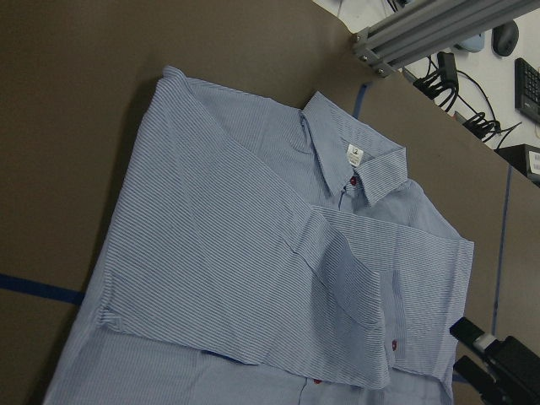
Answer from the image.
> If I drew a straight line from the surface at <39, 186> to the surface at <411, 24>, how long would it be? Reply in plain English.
About 0.413 m, straight-line.
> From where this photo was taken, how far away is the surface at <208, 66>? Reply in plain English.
Its depth is about 0.399 m.
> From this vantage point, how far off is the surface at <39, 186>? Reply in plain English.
I'd estimate 0.306 m.
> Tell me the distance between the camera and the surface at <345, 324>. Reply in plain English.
It's 0.445 m away.
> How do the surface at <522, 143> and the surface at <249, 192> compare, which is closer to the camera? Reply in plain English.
The surface at <249, 192> is closest.
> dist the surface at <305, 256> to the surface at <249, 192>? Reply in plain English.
It's about 0.100 m.
